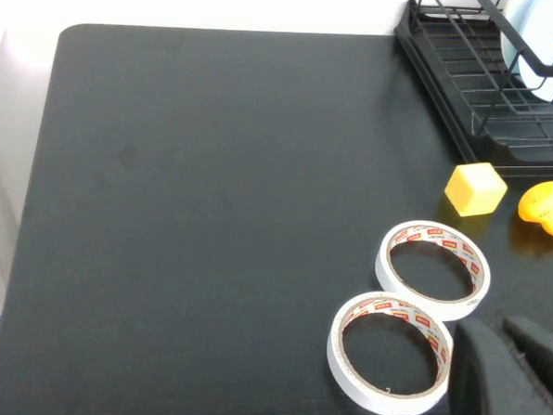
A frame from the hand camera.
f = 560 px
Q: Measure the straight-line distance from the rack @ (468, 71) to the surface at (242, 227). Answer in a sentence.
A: Taking depth into account, the rack @ (468, 71) and the surface at (242, 227) are 39.9 cm apart.
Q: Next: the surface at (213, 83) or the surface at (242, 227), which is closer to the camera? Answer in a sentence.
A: Comparing how far the surface at (213, 83) and the surface at (242, 227) are from the camera, the nearer is the surface at (242, 227).
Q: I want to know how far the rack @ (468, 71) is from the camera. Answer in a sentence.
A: The distance between the camera and the rack @ (468, 71) comes out to 71.3 cm.
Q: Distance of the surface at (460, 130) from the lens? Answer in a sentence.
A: The estimated depth of the surface at (460, 130) from the camera is 61.2 cm.
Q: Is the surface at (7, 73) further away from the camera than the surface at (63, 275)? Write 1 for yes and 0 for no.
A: 1
